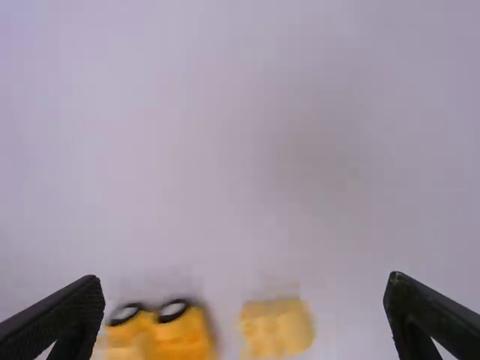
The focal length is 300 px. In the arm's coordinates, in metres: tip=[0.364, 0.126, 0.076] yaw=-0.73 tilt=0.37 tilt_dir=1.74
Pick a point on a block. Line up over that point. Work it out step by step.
Block: pixel (277, 328)
Where the gripper would land: (292, 198)
Offset right in the picture ≈ -0.005 m
Offset up in the picture ≈ -0.089 m
Picture right, in the arm's axes = (cos(yaw), sin(yaw)) = (cos(-0.73), sin(-0.73)) = (0.745, -0.667)
Picture up, in the arm's axes = (-sin(yaw), cos(yaw)) = (0.667, 0.745)
Move = offset right × picture right + offset up × picture up = -0.005 × (0.745, -0.667) + (-0.089) × (0.667, 0.745) = (-0.063, -0.063) m
Goal = tip + move = (0.364, 0.126) + (-0.063, -0.063) = (0.301, 0.063) m
Distance to move = √((-0.063)² + (-0.063)²) = 0.089 m
Lined up before the move (within 0.02 m)? 0.089 ≥ 0.02, so no
